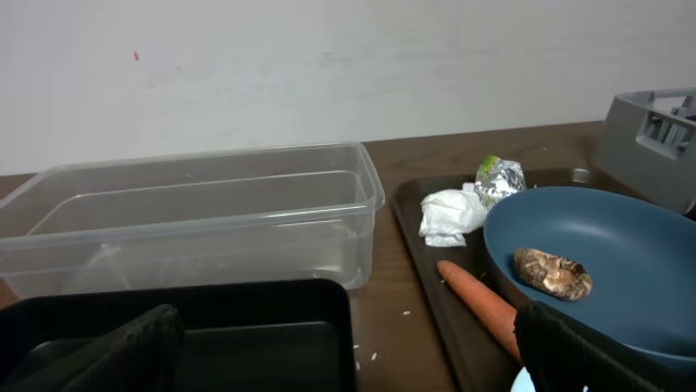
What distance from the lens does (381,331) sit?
288mm

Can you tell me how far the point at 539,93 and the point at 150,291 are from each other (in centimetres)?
66.7

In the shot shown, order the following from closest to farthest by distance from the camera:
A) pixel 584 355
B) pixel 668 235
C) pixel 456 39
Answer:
pixel 584 355 → pixel 668 235 → pixel 456 39

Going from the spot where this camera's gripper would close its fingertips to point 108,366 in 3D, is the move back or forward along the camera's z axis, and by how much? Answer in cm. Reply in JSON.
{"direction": "back", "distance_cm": 2.9}

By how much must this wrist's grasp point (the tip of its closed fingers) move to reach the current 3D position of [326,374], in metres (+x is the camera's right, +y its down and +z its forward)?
(-0.016, 0.095, 0.160)

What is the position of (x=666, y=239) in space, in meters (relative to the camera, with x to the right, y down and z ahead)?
(0.295, 0.040, 0.327)

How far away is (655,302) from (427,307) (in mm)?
194

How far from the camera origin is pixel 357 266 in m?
0.315

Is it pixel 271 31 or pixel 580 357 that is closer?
pixel 580 357

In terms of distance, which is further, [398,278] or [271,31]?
[271,31]

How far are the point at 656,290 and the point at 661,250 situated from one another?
0.042 metres

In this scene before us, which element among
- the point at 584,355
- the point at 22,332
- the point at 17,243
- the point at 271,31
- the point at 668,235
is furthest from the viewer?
the point at 271,31

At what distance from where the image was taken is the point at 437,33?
554 millimetres

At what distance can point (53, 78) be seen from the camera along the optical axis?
505 millimetres

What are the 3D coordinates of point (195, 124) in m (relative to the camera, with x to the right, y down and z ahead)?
(-0.251, -0.116, 0.568)

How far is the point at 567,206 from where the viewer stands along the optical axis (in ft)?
1.211

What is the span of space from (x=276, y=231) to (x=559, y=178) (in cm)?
40.6

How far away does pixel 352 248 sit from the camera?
300mm

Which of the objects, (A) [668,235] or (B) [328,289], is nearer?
(B) [328,289]

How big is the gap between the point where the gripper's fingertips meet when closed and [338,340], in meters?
0.200

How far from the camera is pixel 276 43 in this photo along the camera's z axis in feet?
1.724

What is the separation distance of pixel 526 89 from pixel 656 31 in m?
0.237

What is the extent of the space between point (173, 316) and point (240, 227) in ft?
0.566

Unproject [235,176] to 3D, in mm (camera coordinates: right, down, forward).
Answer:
(-124, -21, 380)

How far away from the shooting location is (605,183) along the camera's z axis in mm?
468

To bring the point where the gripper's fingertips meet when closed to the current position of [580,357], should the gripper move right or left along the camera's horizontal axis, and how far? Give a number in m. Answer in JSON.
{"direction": "right", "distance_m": 0.047}

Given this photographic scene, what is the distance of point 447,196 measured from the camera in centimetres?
41.4
